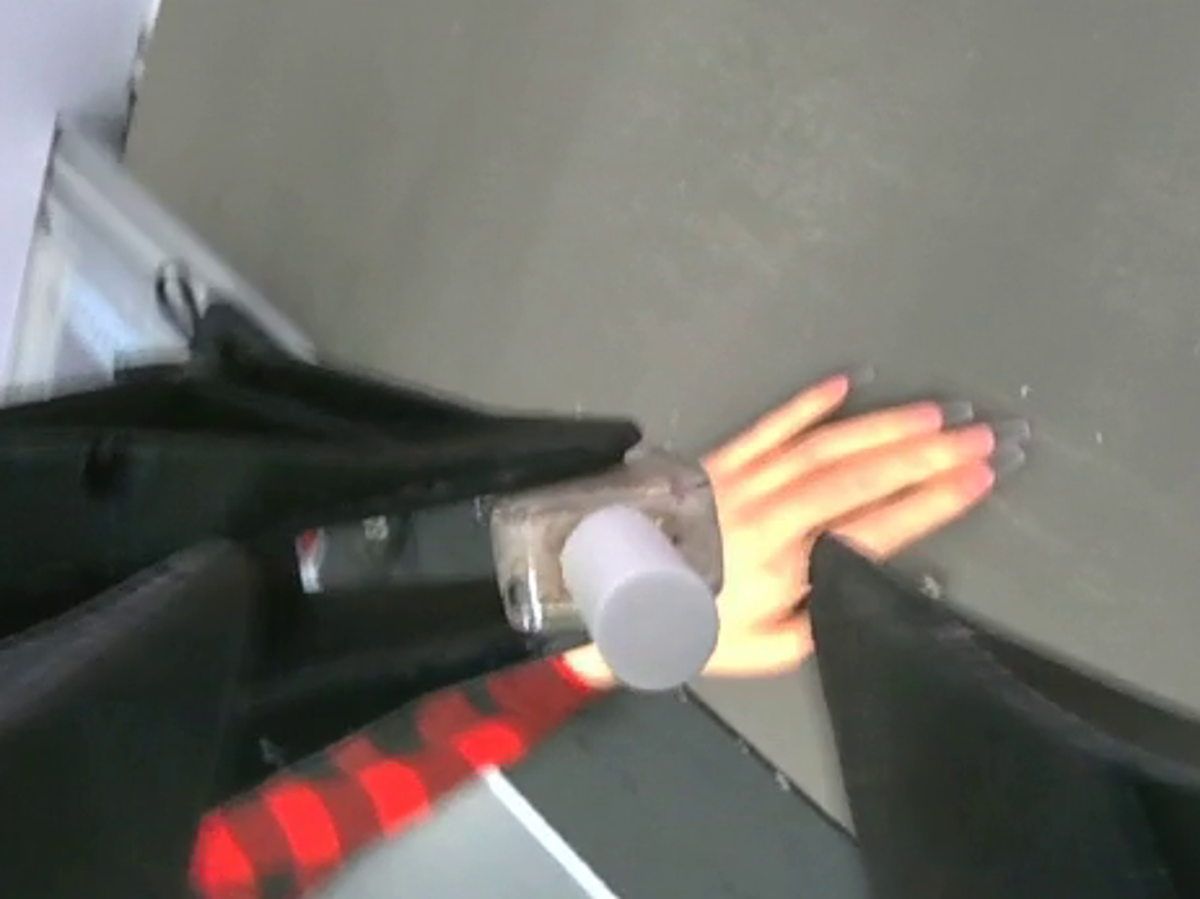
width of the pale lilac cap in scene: 15 millimetres.
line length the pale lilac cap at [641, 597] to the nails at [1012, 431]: 281 millimetres.
